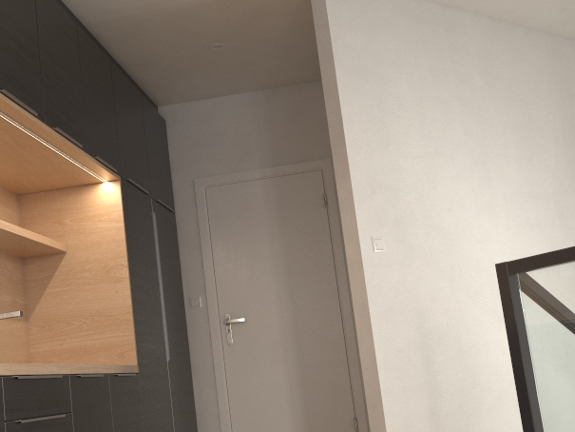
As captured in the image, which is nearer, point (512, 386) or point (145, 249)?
point (512, 386)

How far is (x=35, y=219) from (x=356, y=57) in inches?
78.2

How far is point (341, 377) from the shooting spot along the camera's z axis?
219 inches

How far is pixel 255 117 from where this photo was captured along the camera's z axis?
596cm

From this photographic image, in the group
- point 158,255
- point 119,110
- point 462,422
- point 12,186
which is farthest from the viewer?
point 158,255

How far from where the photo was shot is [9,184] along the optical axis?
4.51m

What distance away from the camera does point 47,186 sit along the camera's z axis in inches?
183

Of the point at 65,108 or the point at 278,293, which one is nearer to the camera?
the point at 65,108

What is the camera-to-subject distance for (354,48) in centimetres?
440

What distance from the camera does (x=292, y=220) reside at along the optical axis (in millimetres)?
5797

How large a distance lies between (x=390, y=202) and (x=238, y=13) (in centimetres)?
139

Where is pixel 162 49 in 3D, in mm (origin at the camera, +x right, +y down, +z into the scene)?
(-753, -995, 5087)

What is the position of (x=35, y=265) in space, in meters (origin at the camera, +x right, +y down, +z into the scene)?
(-1.40, 0.27, 4.68)

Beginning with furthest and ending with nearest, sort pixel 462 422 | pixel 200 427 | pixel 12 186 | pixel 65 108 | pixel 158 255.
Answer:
1. pixel 200 427
2. pixel 158 255
3. pixel 12 186
4. pixel 462 422
5. pixel 65 108

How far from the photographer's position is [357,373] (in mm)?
5548

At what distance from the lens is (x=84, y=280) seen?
462 cm

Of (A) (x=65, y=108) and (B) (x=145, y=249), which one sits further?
(B) (x=145, y=249)

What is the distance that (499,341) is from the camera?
15.0 ft

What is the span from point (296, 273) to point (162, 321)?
40.6 inches

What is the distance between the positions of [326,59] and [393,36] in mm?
510

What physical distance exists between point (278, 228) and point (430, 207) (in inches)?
61.2

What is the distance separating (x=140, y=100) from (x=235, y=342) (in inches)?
67.7

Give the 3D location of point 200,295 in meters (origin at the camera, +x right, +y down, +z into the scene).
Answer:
(-0.60, 0.55, 5.78)
